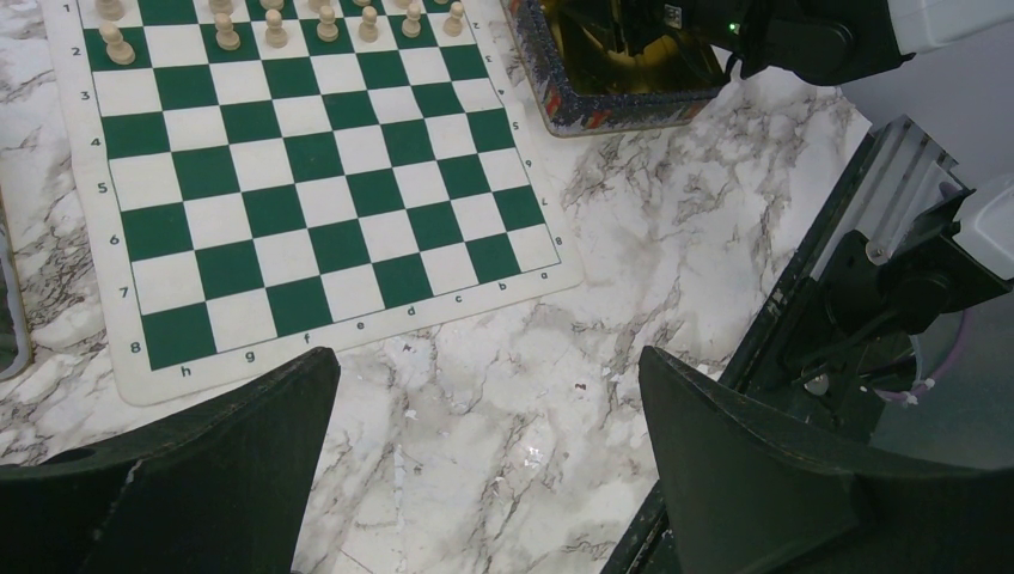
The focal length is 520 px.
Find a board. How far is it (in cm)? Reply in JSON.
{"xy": [322, 209], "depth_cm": 38.3}
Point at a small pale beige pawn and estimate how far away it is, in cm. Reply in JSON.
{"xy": [325, 29], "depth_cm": 42.5}
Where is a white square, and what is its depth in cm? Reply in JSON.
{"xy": [124, 86], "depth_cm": 36.6}
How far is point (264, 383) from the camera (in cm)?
11.2
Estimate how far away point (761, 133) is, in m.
0.56
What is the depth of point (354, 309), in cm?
36.8
